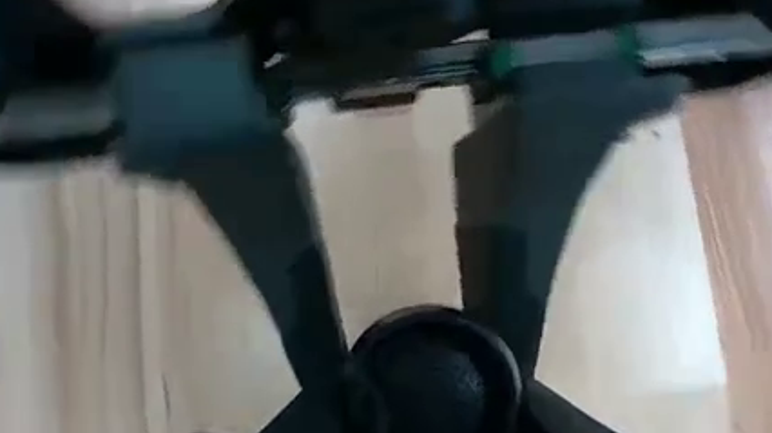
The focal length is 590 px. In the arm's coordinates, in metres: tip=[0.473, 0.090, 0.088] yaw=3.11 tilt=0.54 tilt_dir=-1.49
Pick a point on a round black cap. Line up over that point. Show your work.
Round black cap: at (426, 395)
Going straight down, the gripper lands at: (439, 402)
Gap right in the picture ~ -0.003 m
Gap up in the picture ~ 0.001 m
Picture right, in the arm's axes = (cos(yaw), sin(yaw)) = (cos(3.11), sin(3.11)) = (-1.000, 0.032)
Picture up, in the arm's axes = (-sin(yaw), cos(yaw)) = (-0.032, -1.000)
Move = gap right * picture right + gap up * picture up = -0.003 * (-1.000, 0.032) + 0.001 * (-0.032, -1.000) = (0.003, -0.001) m
New position = tip + move = (0.473, 0.090) + (0.003, -0.001) = (0.476, 0.089) m
Distance to move = sqrt(0.003**2 + (-0.001)**2) = 0.003 m
Lined up to begin with (within 0.02 m)? 0.003 < 0.02, so yes
